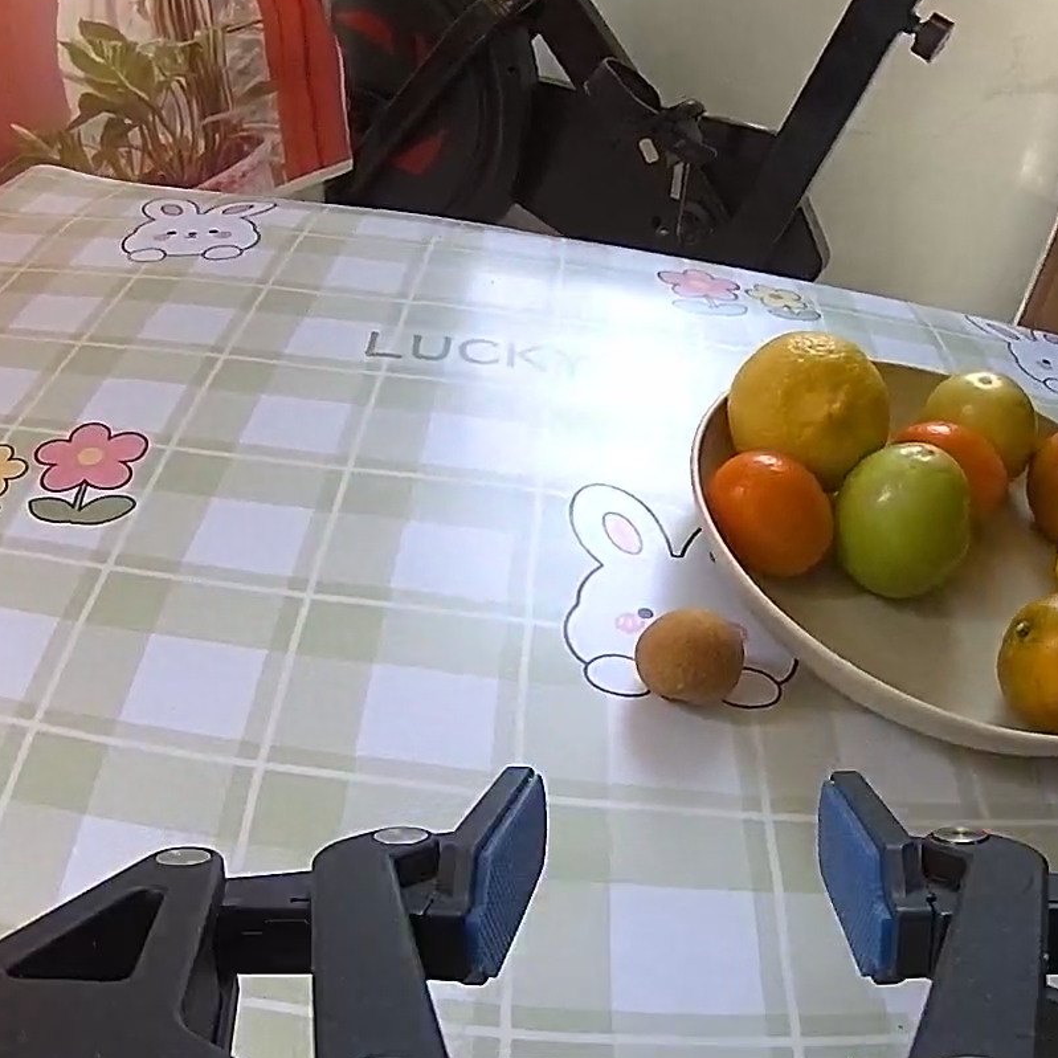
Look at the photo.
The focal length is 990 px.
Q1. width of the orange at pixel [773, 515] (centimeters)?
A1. I'd put it at 3.4 cm.

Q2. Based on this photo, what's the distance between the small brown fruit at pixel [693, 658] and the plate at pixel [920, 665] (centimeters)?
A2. That's roughly 7.9 cm.

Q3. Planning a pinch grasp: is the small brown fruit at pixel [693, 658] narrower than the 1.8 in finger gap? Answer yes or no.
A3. yes

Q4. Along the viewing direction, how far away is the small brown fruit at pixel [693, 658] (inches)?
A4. Approximately 10.3 in.

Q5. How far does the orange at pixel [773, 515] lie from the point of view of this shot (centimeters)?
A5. Around 29.5 cm.

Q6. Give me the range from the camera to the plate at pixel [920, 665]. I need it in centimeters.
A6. Looks like 29.7 cm.

